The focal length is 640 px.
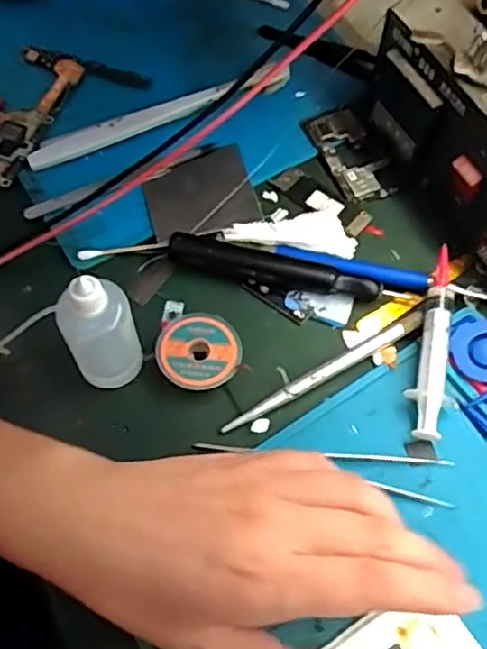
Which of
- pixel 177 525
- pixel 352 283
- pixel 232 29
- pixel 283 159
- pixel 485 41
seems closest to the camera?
pixel 177 525

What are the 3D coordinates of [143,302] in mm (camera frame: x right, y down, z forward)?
(-59, -13, 377)

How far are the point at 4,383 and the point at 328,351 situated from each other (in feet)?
0.603

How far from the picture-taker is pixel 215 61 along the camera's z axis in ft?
1.504

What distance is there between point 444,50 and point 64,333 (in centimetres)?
24.7

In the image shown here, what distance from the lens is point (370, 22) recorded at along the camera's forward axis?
0.453 metres

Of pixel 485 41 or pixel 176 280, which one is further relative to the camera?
pixel 176 280

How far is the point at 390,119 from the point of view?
0.394 metres

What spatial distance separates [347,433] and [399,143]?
0.180 metres

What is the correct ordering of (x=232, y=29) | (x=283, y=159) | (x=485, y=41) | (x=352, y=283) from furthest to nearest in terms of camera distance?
1. (x=232, y=29)
2. (x=283, y=159)
3. (x=352, y=283)
4. (x=485, y=41)

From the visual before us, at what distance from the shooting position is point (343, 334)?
0.367 m

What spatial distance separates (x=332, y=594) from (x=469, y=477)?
12.1 cm

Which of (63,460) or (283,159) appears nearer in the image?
(63,460)

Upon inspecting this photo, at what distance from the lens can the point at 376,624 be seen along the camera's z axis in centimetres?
29.0

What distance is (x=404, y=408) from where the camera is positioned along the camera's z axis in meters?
0.347

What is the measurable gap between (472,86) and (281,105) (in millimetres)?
145

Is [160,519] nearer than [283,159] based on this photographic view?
Yes

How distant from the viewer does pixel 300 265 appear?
37.4 cm

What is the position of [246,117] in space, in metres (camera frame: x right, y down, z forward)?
(0.002, -0.141, 0.445)

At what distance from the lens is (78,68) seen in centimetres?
45.5

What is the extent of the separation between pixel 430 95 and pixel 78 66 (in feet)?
0.808

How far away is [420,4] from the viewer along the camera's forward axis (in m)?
0.366

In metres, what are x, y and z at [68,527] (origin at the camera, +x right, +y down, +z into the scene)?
(-0.067, 0.078, 0.241)
